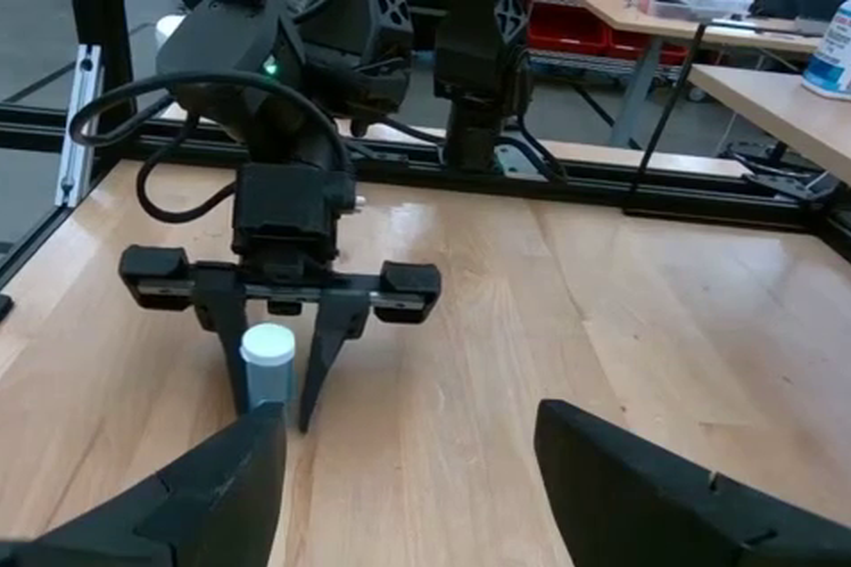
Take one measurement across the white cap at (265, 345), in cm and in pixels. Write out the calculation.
True span ≈ 2.5 cm
Opposite edges: (243, 345), (293, 345)
Span in pixels = 293 − 243 = 50 px
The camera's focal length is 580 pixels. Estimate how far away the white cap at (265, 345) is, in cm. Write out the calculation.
Depth = focal length × true span / span in pixels = 580 × 2.5 / 50 = 29.0 cm
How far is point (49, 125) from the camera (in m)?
0.60
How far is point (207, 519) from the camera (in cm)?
6.6
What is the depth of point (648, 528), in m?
0.07
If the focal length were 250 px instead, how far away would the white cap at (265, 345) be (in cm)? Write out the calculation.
Depth = focal length × true span / span in pixels = 250 × 2.5 / 50 = 12.5 cm
